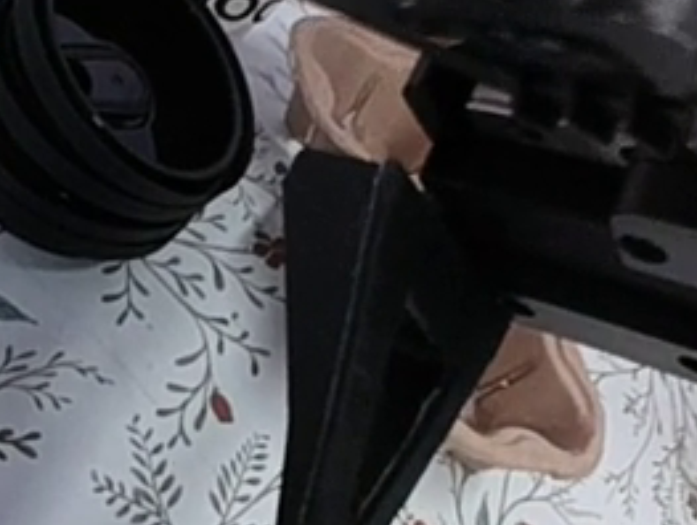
### Depth of the spot at pixel (239, 489) from the viewer?
25.6 centimetres.

### Estimate how far from the lens the spot at pixel (451, 375) is.
17.5 centimetres.

### What is the depth value of the spot at pixel (35, 221)?
24.2 centimetres.

### How far apart are the spot at pixel (647, 446) and the spot at pixel (565, 247) in real space, point to point?
29.6 centimetres.

### How far away does the spot at pixel (647, 446) sit from the point where this was shot?
42.2 centimetres.

### Depth reading at the spot at pixel (295, 306)?
14.7 centimetres.

### At what distance from the camera does the spot at pixel (221, 425) appear?
26.7 centimetres.

### From where this photo was taken, how far away is the spot at pixel (565, 247)?
16.1 centimetres.

